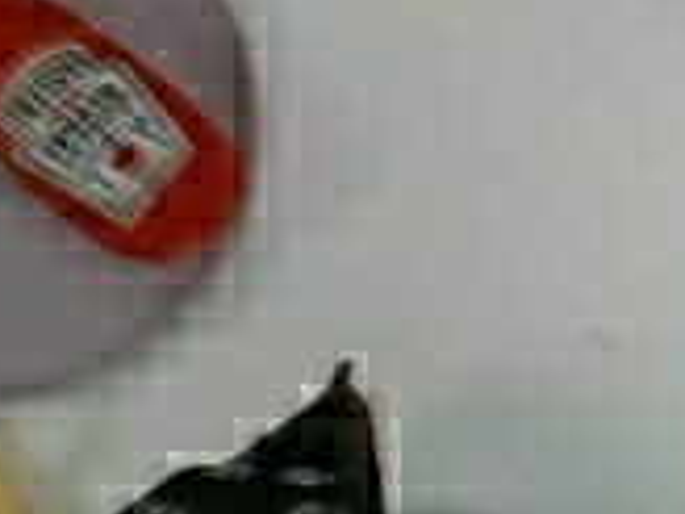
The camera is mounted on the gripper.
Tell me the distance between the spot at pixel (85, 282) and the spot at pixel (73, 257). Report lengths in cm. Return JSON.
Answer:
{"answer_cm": 1.2}
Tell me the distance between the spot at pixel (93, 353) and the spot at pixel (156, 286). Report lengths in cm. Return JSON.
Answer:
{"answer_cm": 4.1}
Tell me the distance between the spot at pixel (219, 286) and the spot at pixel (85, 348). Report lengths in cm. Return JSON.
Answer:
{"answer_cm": 6.5}
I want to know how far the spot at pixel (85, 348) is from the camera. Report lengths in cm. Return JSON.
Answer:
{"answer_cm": 57.8}
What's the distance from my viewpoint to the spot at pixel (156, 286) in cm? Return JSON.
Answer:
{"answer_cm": 57.8}
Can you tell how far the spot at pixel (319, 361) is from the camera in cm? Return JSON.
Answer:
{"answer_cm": 59.0}
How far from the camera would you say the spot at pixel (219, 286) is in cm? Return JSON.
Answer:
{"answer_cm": 58.7}
